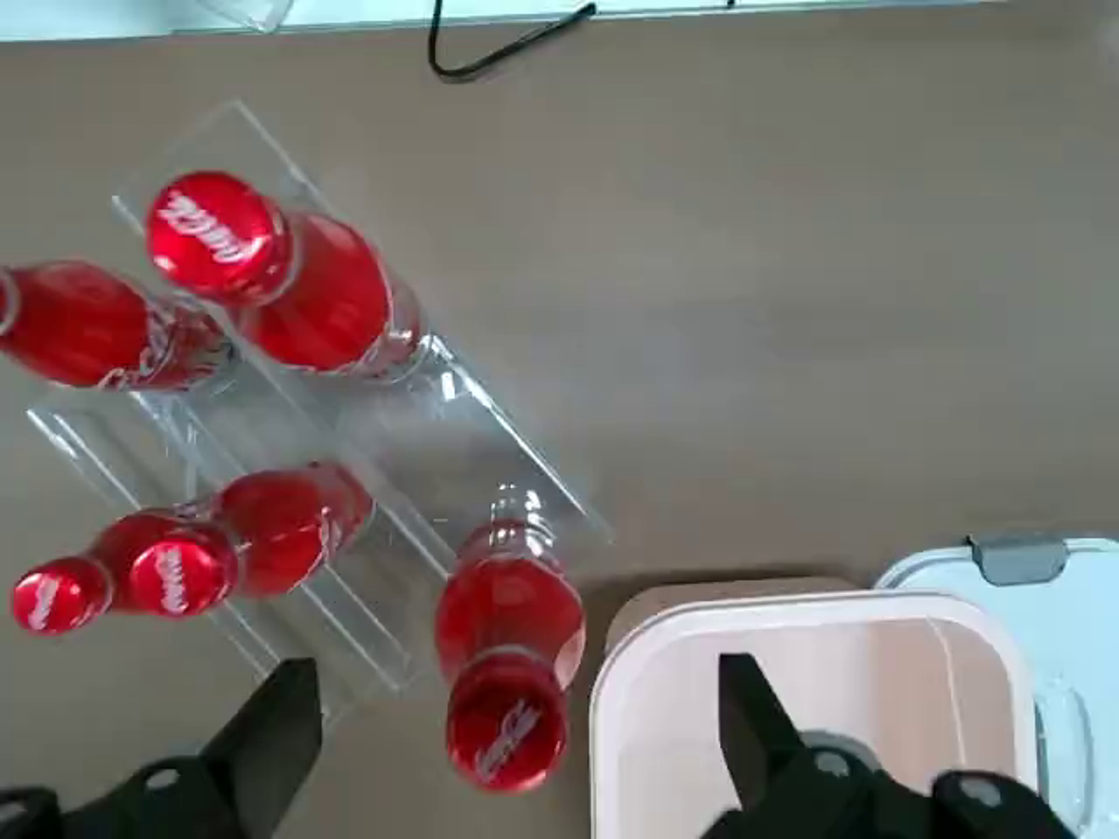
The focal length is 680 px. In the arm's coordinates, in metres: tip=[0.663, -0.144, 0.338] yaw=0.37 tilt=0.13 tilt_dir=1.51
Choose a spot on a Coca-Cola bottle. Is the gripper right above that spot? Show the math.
Coca-Cola bottle: pixel (506, 651)
Going straight down, the gripper lands at: (525, 617)
Offset right in the picture ≈ -0.006 m
Offset up in the picture ≈ -0.003 m
Picture right, in the arm's axes = (cos(yaw), sin(yaw)) = (cos(0.37), sin(0.37)) = (0.932, 0.362)
Picture up, in the arm's axes = (-sin(yaw), cos(yaw)) = (-0.362, 0.932)
Move = offset right * picture right + offset up * picture up = -0.006 * (0.932, 0.362) + (-0.003) * (-0.362, 0.932) = (-0.005, -0.005) m
Goal = tip + move = (0.663, -0.144) + (-0.005, -0.005) = (0.658, -0.149) m
Distance to move = sqrt((-0.005)^2 + (-0.005)^2) = 0.007 m
Lined up (within 0.02 m)? 0.007 < 0.02, so yes
